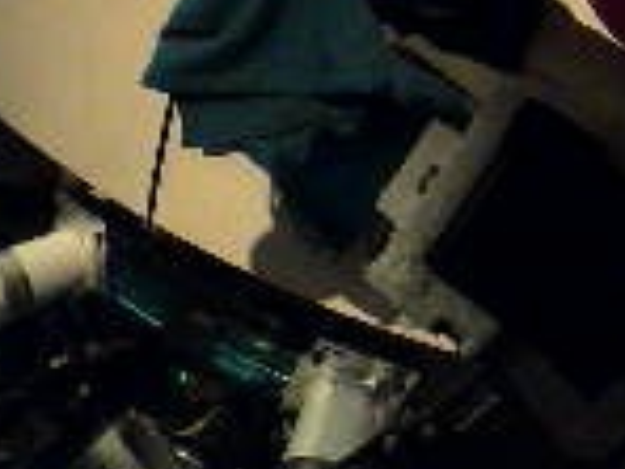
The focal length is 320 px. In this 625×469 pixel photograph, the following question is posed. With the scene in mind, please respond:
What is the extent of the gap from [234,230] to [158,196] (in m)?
0.107

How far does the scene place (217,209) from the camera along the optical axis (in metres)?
0.332

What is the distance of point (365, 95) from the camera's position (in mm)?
204

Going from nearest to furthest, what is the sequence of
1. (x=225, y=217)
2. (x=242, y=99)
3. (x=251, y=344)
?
(x=242, y=99) → (x=225, y=217) → (x=251, y=344)

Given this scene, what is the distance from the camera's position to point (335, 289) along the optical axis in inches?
12.42

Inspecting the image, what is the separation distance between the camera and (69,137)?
0.387m

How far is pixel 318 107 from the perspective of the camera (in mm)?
231

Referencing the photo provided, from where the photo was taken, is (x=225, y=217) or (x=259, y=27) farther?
(x=225, y=217)

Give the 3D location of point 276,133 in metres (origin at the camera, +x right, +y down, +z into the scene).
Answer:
(-0.030, -0.081, 0.248)

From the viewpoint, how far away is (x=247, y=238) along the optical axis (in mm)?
331

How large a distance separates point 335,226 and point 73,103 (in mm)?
412

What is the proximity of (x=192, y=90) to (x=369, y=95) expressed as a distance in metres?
0.142

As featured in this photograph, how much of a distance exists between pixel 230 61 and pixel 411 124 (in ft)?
0.494

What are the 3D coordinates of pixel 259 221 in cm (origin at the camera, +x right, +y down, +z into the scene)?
(-5.3, -1.2, 32.0)

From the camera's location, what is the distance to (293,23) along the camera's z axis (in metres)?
0.205

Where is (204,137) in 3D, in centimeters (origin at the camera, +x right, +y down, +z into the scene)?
(-9.7, -8.3, 26.8)

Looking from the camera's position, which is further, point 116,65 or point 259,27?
point 116,65

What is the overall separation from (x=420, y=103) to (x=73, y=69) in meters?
0.471

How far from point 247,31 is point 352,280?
0.774 feet

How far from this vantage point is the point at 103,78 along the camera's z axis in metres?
0.337

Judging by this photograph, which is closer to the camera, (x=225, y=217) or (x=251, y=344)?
(x=225, y=217)

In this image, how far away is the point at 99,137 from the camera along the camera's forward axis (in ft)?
1.193

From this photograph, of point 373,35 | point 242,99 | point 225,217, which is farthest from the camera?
point 225,217
